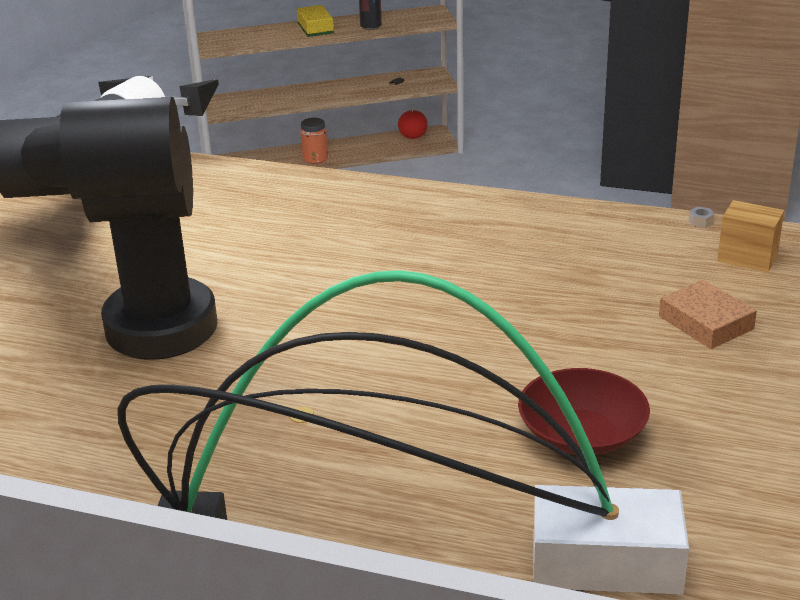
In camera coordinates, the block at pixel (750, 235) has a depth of 1.40 metres.
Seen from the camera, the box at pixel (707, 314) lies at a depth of 1.30 metres.
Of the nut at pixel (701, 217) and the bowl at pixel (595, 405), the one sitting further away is the nut.
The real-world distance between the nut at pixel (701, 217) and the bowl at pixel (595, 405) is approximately 0.39 metres.
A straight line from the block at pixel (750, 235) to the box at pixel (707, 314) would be 0.15 metres long.
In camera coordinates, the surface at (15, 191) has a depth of 1.44 metres.
